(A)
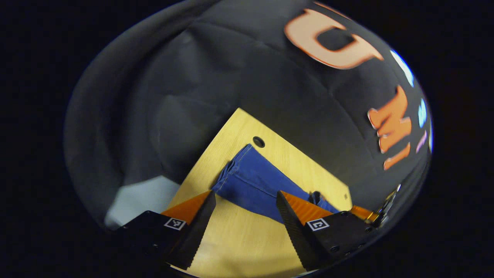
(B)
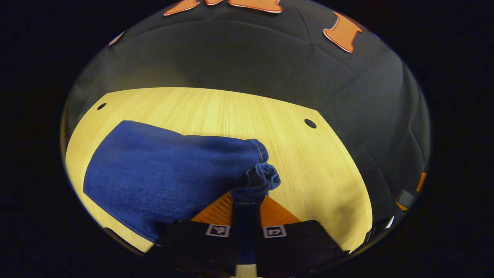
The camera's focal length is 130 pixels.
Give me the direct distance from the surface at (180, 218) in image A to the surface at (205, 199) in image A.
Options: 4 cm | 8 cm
4 cm
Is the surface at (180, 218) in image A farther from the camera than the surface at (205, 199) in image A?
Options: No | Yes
No
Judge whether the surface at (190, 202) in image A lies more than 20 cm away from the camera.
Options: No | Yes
No
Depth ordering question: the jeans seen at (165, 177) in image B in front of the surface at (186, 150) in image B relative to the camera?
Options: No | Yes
Yes
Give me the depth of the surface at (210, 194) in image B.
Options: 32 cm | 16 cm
16 cm
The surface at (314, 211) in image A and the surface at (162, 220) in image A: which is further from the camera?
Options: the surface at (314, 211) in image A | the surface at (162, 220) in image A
the surface at (314, 211) in image A
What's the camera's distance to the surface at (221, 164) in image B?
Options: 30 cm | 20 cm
20 cm
